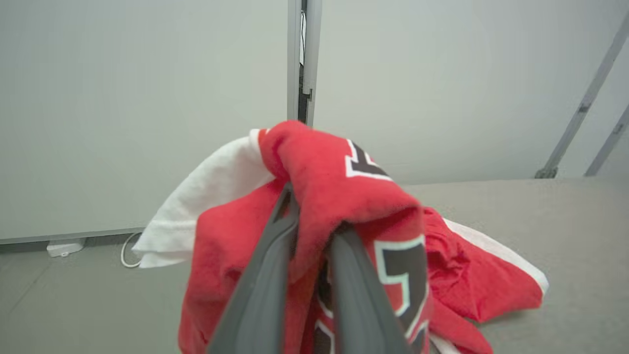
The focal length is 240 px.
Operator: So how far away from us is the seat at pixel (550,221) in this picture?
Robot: around 0.413 m
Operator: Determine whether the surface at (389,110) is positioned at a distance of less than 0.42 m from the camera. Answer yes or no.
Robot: no
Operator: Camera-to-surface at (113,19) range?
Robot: around 0.476 m
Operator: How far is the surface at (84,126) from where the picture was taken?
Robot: around 0.563 m
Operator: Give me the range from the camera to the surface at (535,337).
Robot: around 0.241 m
